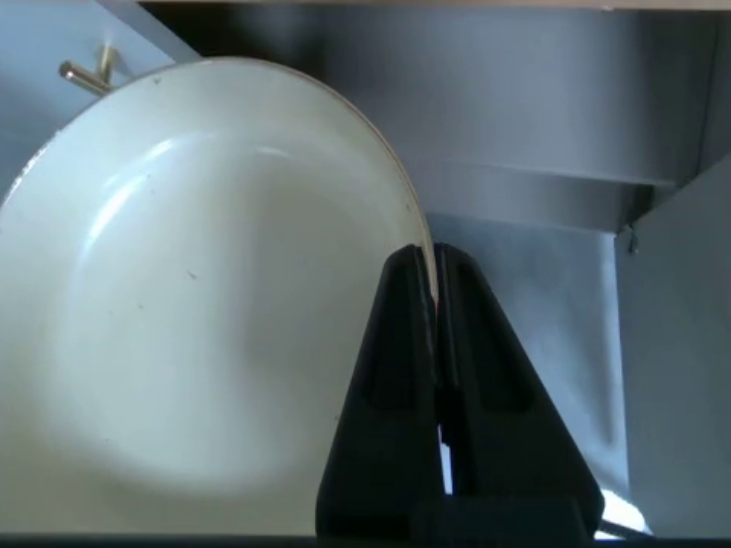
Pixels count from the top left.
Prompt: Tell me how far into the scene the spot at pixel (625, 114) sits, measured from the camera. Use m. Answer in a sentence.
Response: That's 0.480 m.

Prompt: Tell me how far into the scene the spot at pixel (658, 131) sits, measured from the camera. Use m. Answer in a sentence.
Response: That's 0.467 m.

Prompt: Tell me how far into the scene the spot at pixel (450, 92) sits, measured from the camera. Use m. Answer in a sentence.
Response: That's 0.540 m.

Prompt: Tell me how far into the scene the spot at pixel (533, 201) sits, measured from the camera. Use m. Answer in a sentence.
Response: That's 0.748 m.

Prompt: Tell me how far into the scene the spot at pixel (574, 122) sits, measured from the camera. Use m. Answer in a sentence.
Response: That's 0.494 m.

